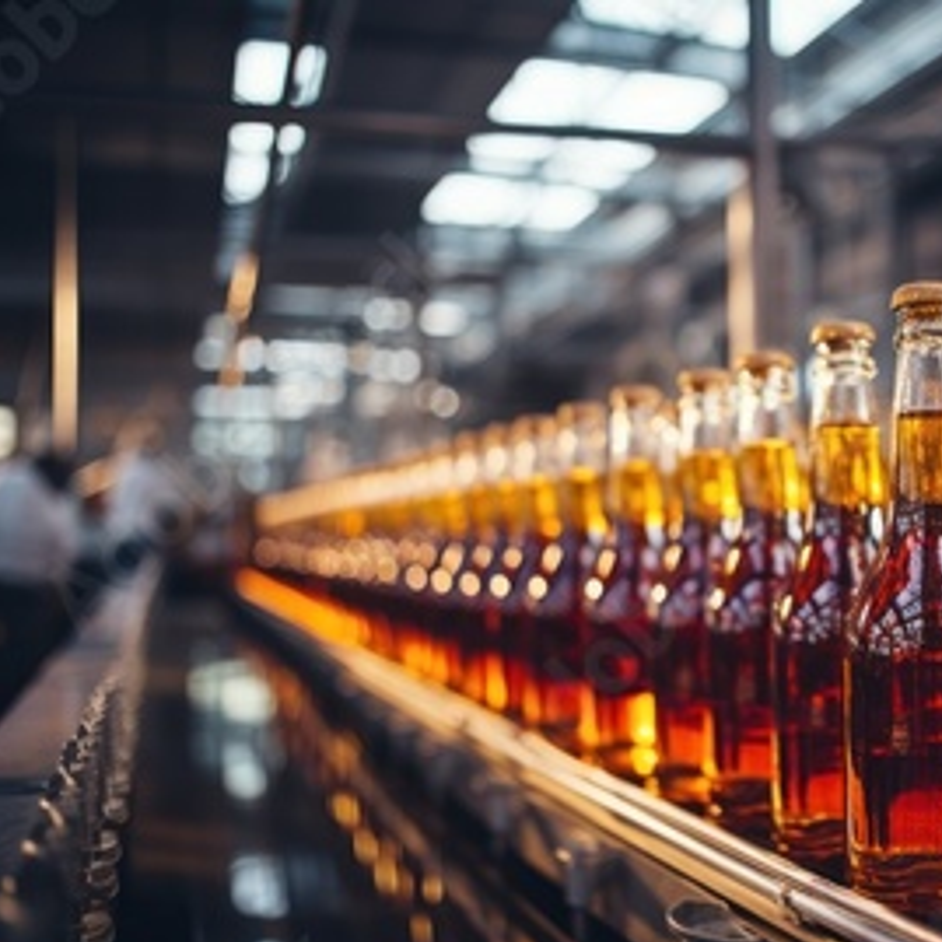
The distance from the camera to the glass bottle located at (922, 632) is 26.6 in.
